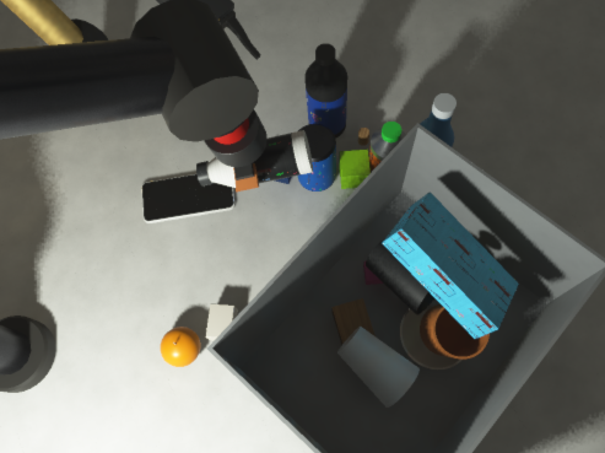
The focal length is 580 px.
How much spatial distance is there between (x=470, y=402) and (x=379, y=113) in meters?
0.506

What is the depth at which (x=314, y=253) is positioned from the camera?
78.6 centimetres

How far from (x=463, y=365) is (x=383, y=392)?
0.161 metres

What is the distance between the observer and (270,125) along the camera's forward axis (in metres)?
1.042

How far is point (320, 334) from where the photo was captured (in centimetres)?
90.7

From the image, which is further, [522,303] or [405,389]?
[522,303]

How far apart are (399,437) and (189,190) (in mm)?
518

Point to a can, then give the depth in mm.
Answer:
(320, 157), 880 mm

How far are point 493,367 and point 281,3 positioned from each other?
77.1 centimetres

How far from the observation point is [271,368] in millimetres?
894

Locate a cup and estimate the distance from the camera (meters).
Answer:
(378, 366), 0.790 meters

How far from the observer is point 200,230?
3.217ft

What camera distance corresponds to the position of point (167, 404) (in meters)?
0.887

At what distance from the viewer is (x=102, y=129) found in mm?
1057

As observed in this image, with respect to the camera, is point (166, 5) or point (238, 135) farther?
point (238, 135)

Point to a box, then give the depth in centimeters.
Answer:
[452, 265], 73.1 centimeters

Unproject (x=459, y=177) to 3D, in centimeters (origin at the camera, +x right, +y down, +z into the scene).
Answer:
(21.7, -6.8, 80.0)

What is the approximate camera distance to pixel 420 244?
2.359 ft

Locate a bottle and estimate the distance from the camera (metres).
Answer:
(327, 90), 0.885 metres

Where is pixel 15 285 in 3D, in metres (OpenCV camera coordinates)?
(-0.471, 0.097, 0.965)
